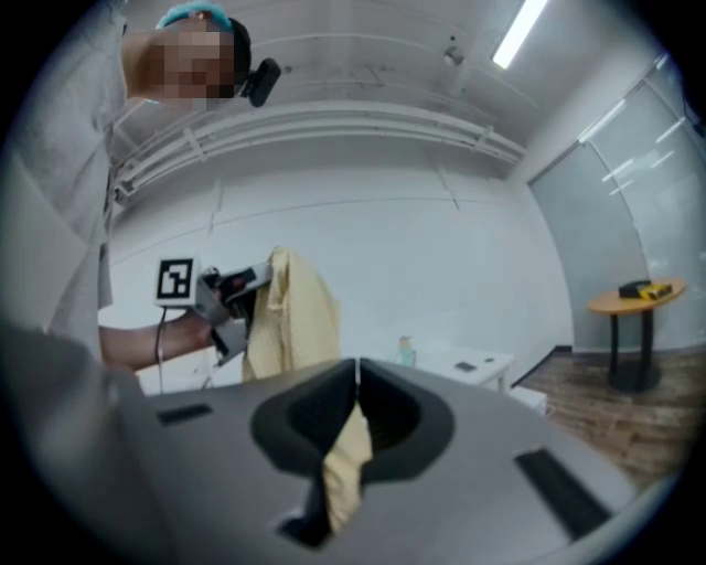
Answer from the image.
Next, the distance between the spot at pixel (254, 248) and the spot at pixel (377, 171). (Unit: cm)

142.1

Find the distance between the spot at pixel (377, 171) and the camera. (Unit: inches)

61.5

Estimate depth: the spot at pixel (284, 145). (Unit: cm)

155.9

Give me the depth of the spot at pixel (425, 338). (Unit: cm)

121.6

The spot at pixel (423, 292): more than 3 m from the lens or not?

No

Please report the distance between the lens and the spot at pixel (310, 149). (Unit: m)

1.566

